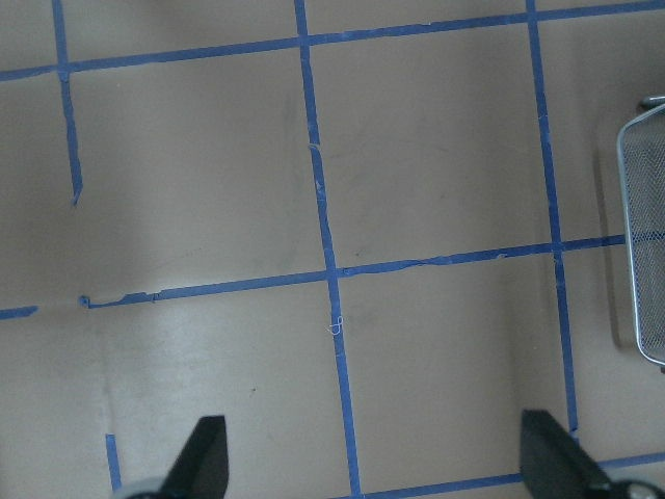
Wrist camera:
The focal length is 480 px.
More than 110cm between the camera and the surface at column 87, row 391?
No.
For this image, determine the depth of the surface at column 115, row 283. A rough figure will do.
49cm.
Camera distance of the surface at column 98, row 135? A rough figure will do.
48cm.
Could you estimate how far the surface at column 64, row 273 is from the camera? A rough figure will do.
49cm.
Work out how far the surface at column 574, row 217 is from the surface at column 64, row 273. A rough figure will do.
52cm.
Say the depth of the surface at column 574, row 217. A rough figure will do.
50cm.
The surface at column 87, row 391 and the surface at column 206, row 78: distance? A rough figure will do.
34cm.
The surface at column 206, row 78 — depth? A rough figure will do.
49cm.
